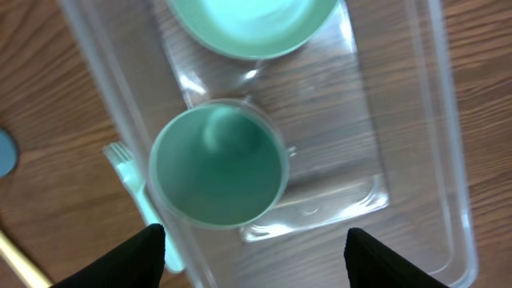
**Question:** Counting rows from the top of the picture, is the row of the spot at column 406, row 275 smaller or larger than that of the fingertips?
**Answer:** larger

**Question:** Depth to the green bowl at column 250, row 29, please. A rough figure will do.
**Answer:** approx. 8 inches

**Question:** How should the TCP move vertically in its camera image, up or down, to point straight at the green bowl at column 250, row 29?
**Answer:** up

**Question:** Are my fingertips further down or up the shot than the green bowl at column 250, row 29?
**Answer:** down

